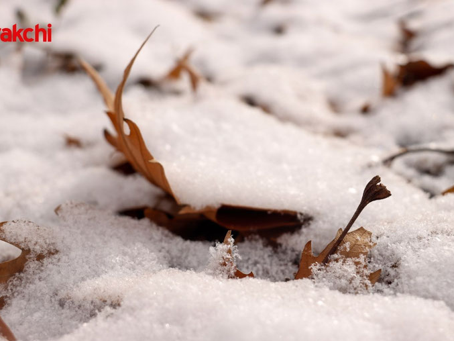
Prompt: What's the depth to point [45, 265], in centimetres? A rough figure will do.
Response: About 25 centimetres from the camera.

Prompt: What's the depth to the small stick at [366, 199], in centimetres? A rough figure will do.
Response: About 24 centimetres from the camera.

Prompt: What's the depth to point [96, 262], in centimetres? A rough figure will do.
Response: About 25 centimetres from the camera.

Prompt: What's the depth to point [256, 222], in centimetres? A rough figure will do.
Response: About 27 centimetres from the camera.

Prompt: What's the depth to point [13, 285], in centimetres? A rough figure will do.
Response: About 24 centimetres from the camera.

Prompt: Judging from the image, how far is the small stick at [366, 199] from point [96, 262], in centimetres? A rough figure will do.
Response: My estimate is 12 centimetres.

